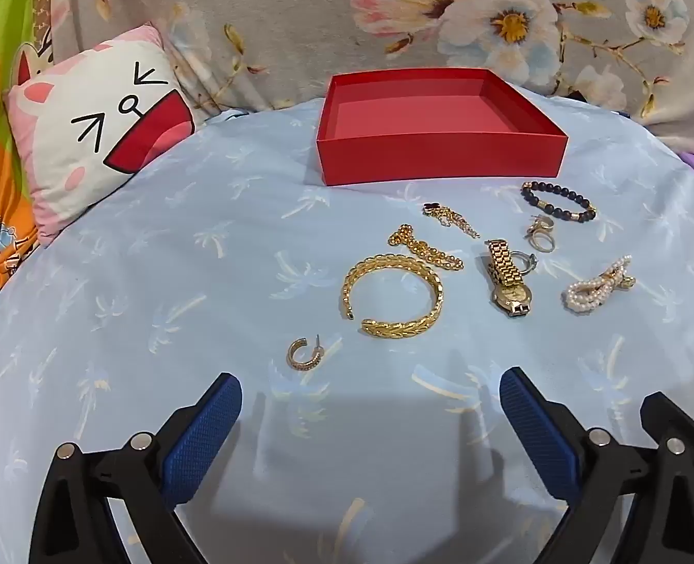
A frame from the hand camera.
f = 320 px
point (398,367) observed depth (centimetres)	14.8
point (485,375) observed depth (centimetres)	13.7
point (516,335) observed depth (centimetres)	15.0
